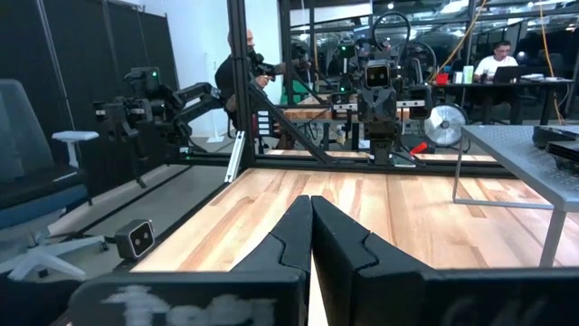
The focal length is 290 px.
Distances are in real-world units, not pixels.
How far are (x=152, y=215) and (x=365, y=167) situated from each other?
2.060m

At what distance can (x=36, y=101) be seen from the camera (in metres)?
2.113

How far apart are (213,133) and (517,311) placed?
420.7cm

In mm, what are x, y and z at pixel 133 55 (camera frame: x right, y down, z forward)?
(-1545, -1080, 2928)

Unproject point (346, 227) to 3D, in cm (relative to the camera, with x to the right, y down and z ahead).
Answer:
(1.5, 1.7, 7.8)

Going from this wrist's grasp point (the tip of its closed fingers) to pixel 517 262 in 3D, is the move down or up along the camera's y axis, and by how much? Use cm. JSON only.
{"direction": "down", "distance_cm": 11.7}

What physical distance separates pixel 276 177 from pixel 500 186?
507mm

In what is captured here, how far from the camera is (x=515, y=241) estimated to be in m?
0.445

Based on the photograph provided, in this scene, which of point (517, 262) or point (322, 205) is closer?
point (322, 205)

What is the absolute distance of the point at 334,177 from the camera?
0.745 meters

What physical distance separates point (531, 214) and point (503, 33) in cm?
377.6

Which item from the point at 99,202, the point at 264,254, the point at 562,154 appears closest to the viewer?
the point at 264,254

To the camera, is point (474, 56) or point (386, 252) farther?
point (474, 56)

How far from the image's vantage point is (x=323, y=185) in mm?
697

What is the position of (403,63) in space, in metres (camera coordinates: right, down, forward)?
(0.234, -0.201, 0.591)

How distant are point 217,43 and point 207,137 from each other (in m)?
1.249

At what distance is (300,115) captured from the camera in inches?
70.99

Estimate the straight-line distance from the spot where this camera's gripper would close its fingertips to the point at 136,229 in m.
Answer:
0.408

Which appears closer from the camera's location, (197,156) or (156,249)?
(156,249)

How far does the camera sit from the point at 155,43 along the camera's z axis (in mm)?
3203

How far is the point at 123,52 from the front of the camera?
2822 millimetres

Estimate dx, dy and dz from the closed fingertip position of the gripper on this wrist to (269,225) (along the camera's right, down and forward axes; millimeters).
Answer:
(-43, 94, 421)

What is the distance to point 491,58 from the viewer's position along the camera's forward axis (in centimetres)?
324.1

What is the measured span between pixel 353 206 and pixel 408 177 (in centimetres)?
21.0

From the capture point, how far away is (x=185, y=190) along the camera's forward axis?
9.240 ft

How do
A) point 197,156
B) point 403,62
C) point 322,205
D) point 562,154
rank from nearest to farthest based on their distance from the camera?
point 322,205 < point 562,154 < point 403,62 < point 197,156

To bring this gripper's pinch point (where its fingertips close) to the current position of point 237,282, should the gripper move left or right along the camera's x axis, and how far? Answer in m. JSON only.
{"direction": "left", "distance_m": 0.016}
